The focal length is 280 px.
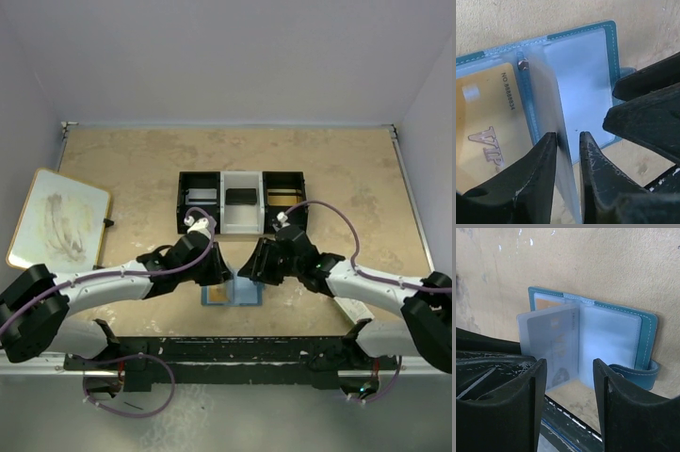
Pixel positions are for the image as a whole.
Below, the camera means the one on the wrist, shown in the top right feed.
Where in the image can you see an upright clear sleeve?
(547, 96)

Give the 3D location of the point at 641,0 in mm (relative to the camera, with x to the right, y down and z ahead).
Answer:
(61, -93, 226)

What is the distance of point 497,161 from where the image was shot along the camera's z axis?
7.75 inches

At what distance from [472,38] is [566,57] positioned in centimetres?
6.1

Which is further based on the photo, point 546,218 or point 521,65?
point 521,65

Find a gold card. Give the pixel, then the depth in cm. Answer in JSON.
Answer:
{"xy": [474, 121], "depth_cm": 17.9}

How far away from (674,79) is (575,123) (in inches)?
3.14

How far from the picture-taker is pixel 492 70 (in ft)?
0.562

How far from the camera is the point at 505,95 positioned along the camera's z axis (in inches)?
7.22

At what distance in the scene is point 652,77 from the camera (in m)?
0.177

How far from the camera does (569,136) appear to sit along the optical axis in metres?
0.217

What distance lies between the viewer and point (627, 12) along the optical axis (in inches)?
8.75

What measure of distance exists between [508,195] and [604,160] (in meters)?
0.043

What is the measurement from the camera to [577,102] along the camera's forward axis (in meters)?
0.209

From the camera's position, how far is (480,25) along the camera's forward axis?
0.165 metres

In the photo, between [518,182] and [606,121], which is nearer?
[518,182]

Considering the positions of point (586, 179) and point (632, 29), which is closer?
point (586, 179)

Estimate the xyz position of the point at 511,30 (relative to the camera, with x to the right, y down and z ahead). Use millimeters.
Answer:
(-36, -51, 176)

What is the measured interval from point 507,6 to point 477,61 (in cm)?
3.8
